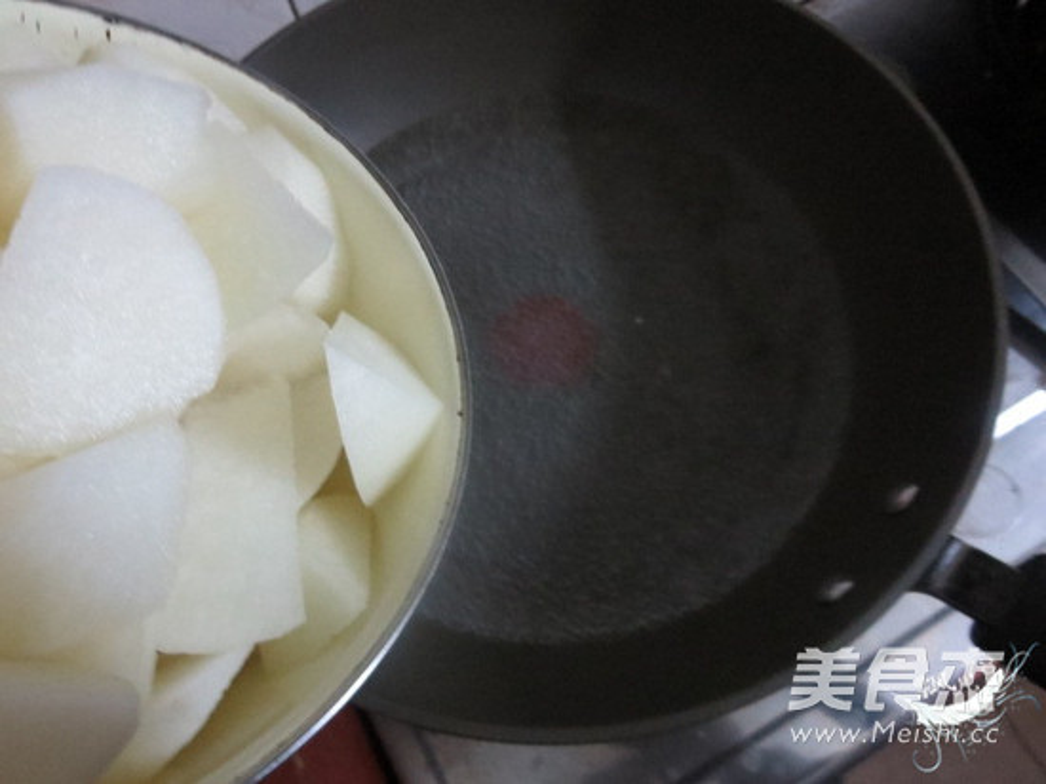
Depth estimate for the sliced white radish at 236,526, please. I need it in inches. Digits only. 10.9
